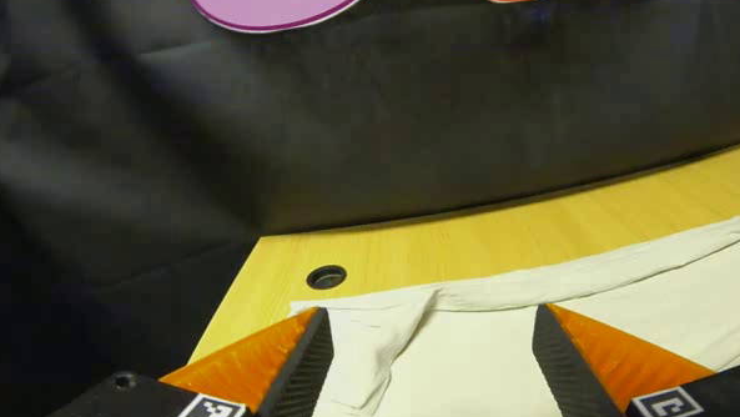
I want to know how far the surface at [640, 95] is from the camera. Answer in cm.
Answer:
Estimated at 47 cm.
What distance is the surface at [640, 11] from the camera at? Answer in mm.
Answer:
396 mm.
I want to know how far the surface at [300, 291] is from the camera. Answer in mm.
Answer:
About 481 mm from the camera.
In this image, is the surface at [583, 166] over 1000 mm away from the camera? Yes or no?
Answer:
no
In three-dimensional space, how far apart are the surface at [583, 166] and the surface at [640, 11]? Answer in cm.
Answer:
~28 cm
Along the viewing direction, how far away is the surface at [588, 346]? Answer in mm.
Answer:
The surface at [588, 346] sits about 108 mm away.
